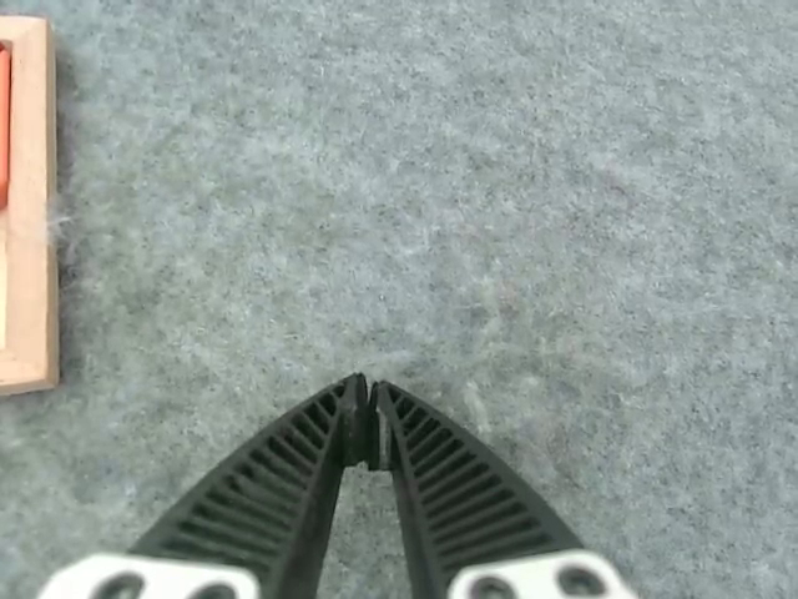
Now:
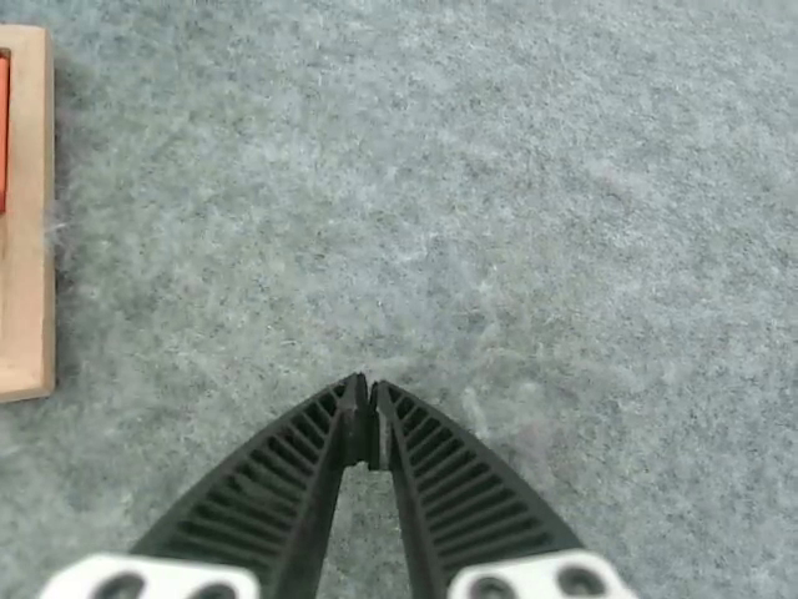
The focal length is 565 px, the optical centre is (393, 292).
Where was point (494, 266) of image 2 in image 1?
[496, 260]
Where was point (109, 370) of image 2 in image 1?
[112, 363]
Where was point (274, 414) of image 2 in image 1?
[277, 408]
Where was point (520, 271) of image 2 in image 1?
[523, 265]
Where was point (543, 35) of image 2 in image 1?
[547, 26]
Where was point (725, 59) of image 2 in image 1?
[731, 50]
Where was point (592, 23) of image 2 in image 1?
[598, 13]
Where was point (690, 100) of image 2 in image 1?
[695, 92]
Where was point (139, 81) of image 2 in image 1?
[140, 74]
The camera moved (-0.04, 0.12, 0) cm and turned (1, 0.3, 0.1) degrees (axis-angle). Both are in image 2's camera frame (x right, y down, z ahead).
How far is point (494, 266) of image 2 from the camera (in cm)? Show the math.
Match in image 1: (496, 260)
Lens distortion: small
With the camera's turn undone = (496, 260) rotated by (-1, -0.3, -0.1) degrees = (493, 270)
Disparity in y = 270 - 266 = 4 px, too small to triangulate
Depth ~ 20.2 cm
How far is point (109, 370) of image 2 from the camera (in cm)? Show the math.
Match in image 1: (112, 363)
Lens distortion: small
With the camera's turn undone = (112, 363) rotated by (-1, -0.3, -0.1) degrees = (108, 374)
Disparity in y = 374 - 370 = 4 px, too small to triangulate
Depth ~ 16.1 cm
